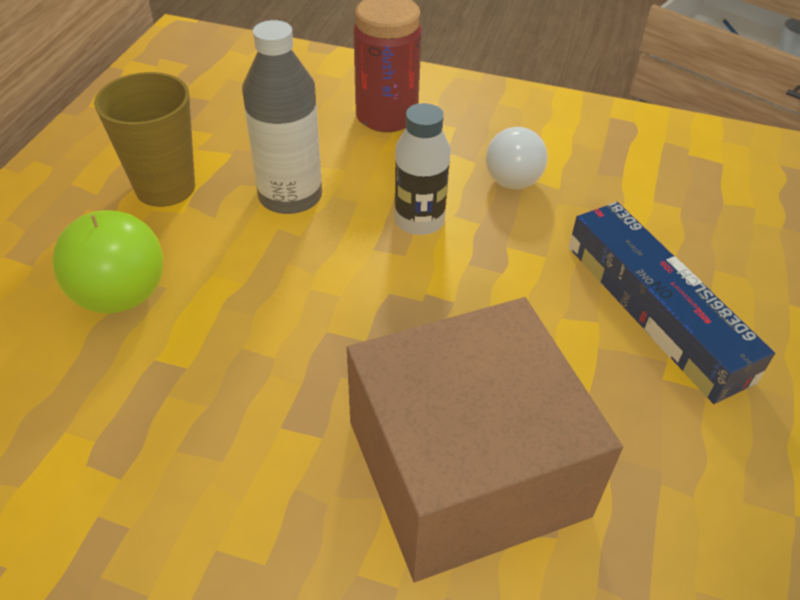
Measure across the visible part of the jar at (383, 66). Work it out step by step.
True size ≈ 6.2 cm
Endpoints: (354, 66), (419, 66)
Size in the image = 419 - 354 = 65 px
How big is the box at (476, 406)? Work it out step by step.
True size ≈ 15.0 cm
Endpoints: (444, 319), (526, 541)
Size in the image = √((526 - 444)² + (541 - 319)²) = 237 px
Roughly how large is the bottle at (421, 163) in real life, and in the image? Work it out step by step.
True size ≈ 11.6 cm
Endpoints: (417, 234), (426, 103)
Size in the image = √((426 - 417)² + (234 - 103)²) = 131 px
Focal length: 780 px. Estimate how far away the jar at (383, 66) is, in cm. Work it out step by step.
Distance = focal length × true size / size in the image = 780 × 6.2 / 65 = 74.4 cm
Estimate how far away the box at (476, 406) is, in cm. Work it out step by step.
Distance = focal length × true size / size in the image = 780 × 15.0 / 237 = 49.4 cm
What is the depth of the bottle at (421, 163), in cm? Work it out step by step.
Distance = focal length × true size / size in the image = 780 × 11.6 / 131 = 69.1 cm
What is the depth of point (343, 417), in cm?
56.3
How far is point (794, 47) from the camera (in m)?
1.569
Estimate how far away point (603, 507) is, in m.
0.519
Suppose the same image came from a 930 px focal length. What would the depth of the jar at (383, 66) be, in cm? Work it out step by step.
Distance = focal length × true size / size in the image = 930 × 6.2 / 65 = 88.7 cm
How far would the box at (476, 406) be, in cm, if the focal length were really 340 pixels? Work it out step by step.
Distance = focal length × true size / size in the image = 340 × 15.0 / 237 = 21.5 cm
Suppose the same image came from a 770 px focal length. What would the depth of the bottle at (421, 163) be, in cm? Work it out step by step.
Distance = focal length × true size / size in the image = 770 × 11.6 / 131 = 68.2 cm
